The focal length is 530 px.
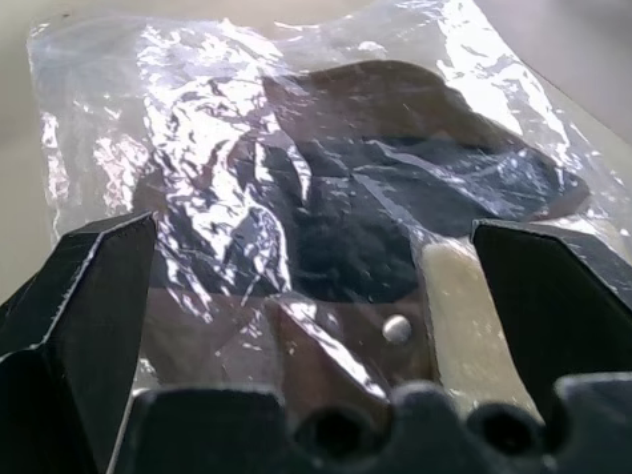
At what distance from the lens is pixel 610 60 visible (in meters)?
0.321

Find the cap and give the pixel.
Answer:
[350,195]

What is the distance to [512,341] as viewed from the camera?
9.0 cm

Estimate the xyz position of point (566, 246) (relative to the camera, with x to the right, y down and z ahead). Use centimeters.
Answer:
(3.5, 0.1, 7.7)

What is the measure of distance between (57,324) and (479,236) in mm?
76

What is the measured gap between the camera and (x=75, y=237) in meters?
0.075

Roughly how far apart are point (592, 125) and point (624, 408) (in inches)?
10.23

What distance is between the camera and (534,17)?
35.0 centimetres

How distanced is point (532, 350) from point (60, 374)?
0.220 ft

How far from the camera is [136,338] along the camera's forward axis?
82mm

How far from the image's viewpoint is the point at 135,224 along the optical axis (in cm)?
8.6

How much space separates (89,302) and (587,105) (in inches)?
11.63

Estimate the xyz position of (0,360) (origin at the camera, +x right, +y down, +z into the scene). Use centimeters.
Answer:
(-3.4, 1.3, 5.5)

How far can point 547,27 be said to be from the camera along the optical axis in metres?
0.343

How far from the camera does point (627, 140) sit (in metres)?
0.274
